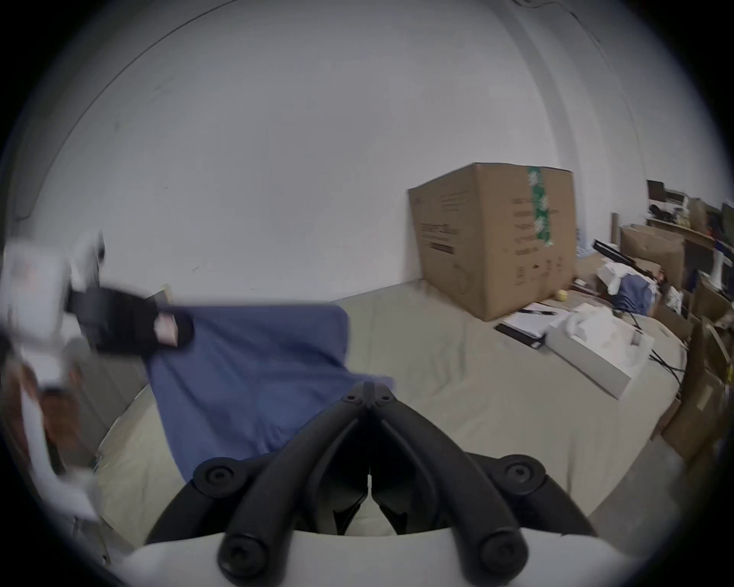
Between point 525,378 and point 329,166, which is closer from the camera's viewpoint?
point 525,378

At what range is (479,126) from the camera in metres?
0.973

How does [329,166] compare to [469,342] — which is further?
[329,166]

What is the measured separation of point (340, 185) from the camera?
1002 millimetres

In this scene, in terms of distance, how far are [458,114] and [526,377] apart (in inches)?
55.14

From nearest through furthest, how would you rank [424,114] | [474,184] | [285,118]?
[474,184] → [285,118] → [424,114]

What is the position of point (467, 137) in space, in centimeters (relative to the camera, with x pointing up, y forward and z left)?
(93.8, 99.4, -60.3)

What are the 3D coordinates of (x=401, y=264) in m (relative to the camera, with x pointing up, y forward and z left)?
(0.163, 1.173, -0.188)

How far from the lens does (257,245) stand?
1021mm

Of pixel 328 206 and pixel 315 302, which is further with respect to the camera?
pixel 315 302

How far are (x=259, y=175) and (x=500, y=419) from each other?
130.0 cm

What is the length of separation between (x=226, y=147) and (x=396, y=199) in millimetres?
973

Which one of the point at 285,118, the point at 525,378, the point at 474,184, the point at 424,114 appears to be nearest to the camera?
the point at 525,378

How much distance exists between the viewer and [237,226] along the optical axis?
0.971m

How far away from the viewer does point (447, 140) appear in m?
0.989

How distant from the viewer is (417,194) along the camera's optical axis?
954 millimetres

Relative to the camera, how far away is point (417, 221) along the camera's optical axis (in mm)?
1057

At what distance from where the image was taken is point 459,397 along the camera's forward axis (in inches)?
15.64

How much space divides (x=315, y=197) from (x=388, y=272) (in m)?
0.551

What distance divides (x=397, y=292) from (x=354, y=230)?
0.383 meters

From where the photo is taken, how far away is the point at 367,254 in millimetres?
1128

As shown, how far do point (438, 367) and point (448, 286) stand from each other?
0.466 meters

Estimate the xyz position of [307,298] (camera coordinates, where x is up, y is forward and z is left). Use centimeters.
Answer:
(-2.4, 114.3, 31.7)
